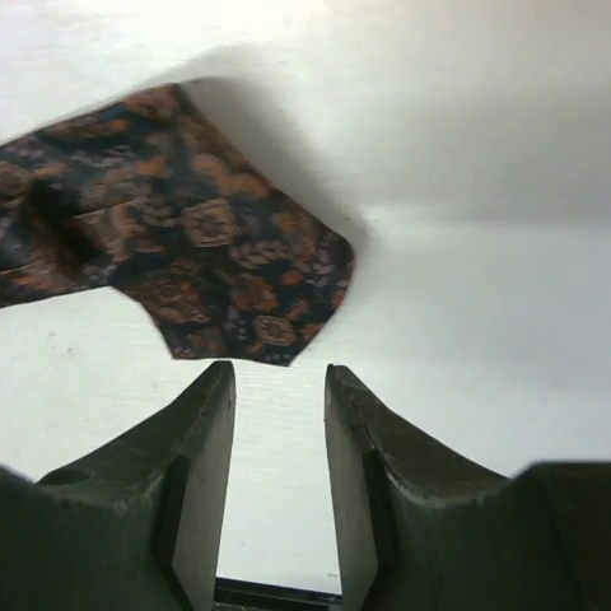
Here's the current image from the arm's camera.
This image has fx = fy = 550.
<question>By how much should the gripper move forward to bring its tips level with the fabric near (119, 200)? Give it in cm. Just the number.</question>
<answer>7.3</answer>
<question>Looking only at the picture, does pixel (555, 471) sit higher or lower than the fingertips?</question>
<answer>lower</answer>
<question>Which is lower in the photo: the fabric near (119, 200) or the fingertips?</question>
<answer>the fingertips</answer>
